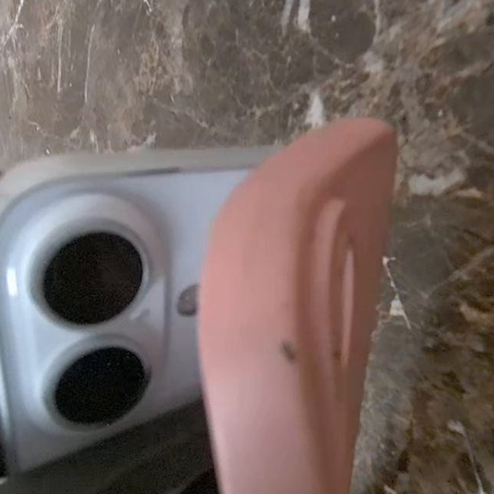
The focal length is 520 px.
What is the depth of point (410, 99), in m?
0.126
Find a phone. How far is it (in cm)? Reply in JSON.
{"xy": [94, 240], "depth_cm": 7.1}
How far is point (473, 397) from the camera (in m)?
0.122
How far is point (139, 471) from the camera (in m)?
0.085
